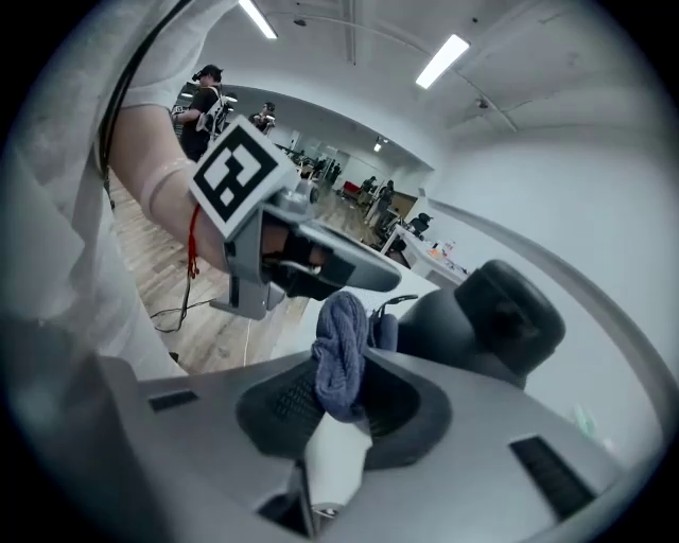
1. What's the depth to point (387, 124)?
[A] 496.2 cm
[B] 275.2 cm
B
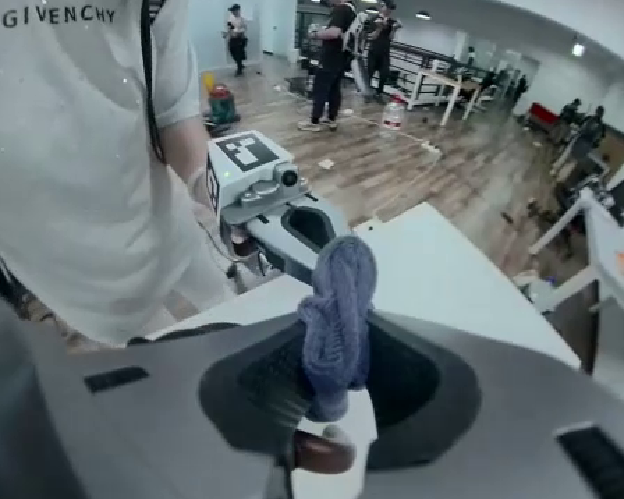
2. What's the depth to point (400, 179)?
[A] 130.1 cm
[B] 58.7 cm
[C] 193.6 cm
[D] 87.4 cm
C
